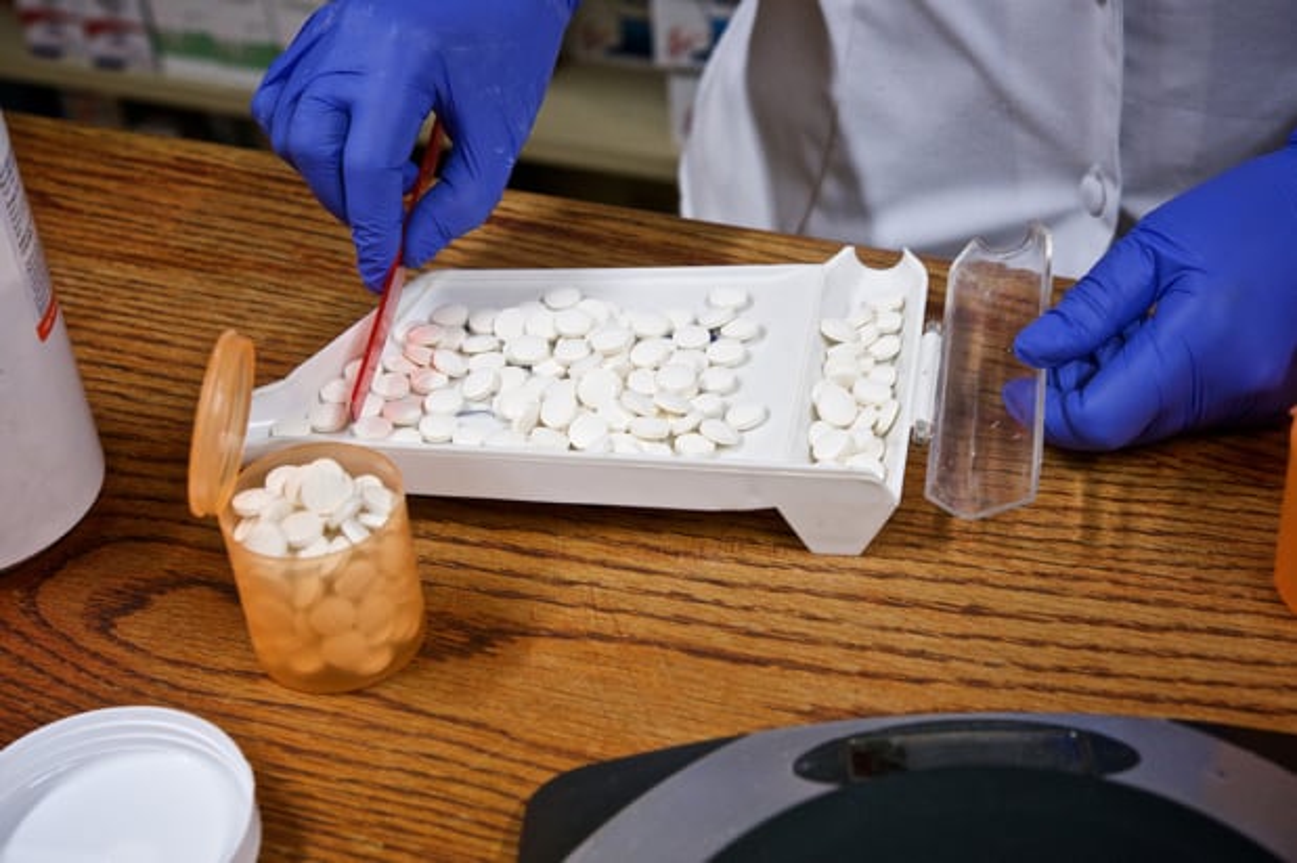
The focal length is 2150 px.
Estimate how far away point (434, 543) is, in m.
0.606
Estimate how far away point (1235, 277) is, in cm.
62.8
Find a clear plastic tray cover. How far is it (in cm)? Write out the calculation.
Position in the image: (981, 375)
Edges: (973, 518), (1000, 250)
Span in the image = sqrt((1000 - 973)**2 + (518 - 250)**2) = 269 px
Real span ~ 8.0 cm
Distance from the camera = focal length * real span / span in the image = 2150 * 8.0 / 269 = 63.9 cm
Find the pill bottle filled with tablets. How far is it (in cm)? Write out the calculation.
Position in the image: (306, 541)
Edges: (210, 361), (378, 679)
Span in the image = sqrt((378 - 210)**2 + (679 - 361)**2) = 360 px
Real span ~ 9.2 cm
Distance from the camera = focal length * real span / span in the image = 2150 * 9.2 / 360 = 54.9 cm
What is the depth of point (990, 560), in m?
0.597
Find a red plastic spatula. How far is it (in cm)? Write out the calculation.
Position in the image: (394, 279)
Edges: (353, 419), (438, 120)
Span in the image = sqrt((438 - 353)**2 + (419 - 120)**2) = 311 px
Real span ~ 9.2 cm
Distance from the camera = focal length * real span / span in the image = 2150 * 9.2 / 311 = 63.6 cm
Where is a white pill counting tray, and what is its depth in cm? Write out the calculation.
Position in the image: (765, 380)
Edges: (256, 405), (1036, 424)
Span in the image = sqrt((1036 - 256)**2 + (424 - 405)**2) = 780 px
Real span ~ 22.1 cm
Distance from the camera = focal length * real span / span in the image = 2150 * 22.1 / 780 = 60.9 cm
